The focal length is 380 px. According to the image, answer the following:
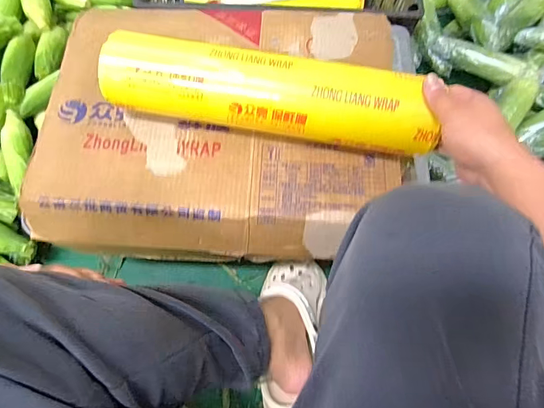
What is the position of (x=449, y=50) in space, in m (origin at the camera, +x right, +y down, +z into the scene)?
(0.391, -0.340, 0.865)

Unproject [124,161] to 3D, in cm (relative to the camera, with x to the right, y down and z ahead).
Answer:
(-19.9, -5.7, 50.1)

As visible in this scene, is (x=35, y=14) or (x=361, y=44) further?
(x=35, y=14)

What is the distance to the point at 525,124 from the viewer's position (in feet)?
2.60

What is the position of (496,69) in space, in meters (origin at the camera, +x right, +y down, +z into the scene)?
(0.464, -0.280, 0.818)

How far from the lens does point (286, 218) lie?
1.614ft

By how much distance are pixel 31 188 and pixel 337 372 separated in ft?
1.40

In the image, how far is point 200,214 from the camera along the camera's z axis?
0.48 meters

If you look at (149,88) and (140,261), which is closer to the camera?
(149,88)

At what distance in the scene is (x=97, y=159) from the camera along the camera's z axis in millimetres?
499

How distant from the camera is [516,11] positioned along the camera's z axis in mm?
914

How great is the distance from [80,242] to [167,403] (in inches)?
10.52

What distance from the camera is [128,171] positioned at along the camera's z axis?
19.47 inches

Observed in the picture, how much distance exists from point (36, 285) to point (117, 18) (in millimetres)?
461

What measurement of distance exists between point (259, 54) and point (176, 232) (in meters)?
0.25

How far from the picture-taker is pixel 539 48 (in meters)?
0.85

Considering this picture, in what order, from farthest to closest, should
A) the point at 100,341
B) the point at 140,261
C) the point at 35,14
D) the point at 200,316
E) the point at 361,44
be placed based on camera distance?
the point at 35,14, the point at 140,261, the point at 361,44, the point at 200,316, the point at 100,341

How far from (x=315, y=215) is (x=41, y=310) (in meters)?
0.32

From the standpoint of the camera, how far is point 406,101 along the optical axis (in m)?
0.45

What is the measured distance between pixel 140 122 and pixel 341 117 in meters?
0.27

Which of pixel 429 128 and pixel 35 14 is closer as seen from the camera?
pixel 429 128

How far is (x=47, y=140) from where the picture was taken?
0.51 meters

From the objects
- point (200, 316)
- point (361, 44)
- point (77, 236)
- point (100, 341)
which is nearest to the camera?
point (100, 341)
